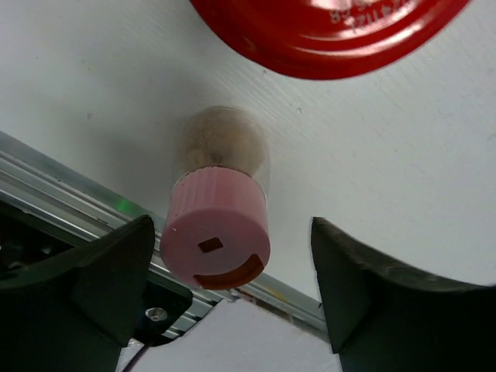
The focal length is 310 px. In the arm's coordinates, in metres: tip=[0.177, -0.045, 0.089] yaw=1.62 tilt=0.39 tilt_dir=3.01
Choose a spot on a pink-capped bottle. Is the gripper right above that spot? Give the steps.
Pink-capped bottle: at (215, 239)
Where the gripper would land: (231, 223)
Error right in the picture ≈ -0.007 m
Error up in the picture ≈ 0.008 m, ignoring height (the point only appears below the landing spot because of the viewpoint)
Picture right, in the arm's axes = (cos(yaw), sin(yaw)) = (cos(1.62), sin(1.62)) = (-0.049, 0.999)
Picture up, in the arm's axes = (-sin(yaw), cos(yaw)) = (-0.999, -0.049)
Move = error right · picture right + error up · picture up = -0.007 · (-0.049, 0.999) + 0.008 · (-0.999, -0.049) = (-0.008, -0.007) m
Target = tip + move = (0.177, -0.045) + (-0.008, -0.007) = (0.169, -0.052) m
Distance to move = √((-0.008)² + (-0.007)²) = 0.011 m
Lined up (within 0.02 m)? 0.011 < 0.02, so yes
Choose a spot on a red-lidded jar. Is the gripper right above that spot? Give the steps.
Red-lidded jar: at (333, 31)
Where the gripper would land: (231, 223)
Error right in the picture ≈ 0.021 m
Error up in the picture ≈ 0.085 m
Picture right, in the arm's axes = (cos(yaw), sin(yaw)) = (cos(1.62), sin(1.62)) = (-0.049, 0.999)
Picture up, in the arm's axes = (-sin(yaw), cos(yaw)) = (-0.999, -0.049)
Move = error right · picture right + error up · picture up = 0.021 · (-0.049, 0.999) + 0.085 · (-0.999, -0.049) = (-0.086, 0.017) m
Target = tip + move = (0.177, -0.045) + (-0.086, 0.017) = (0.091, -0.028) m
Distance to move = √((-0.086)² + 0.017²) = 0.088 m
Lined up (within 0.02 m)? 0.088 ≥ 0.02, so no
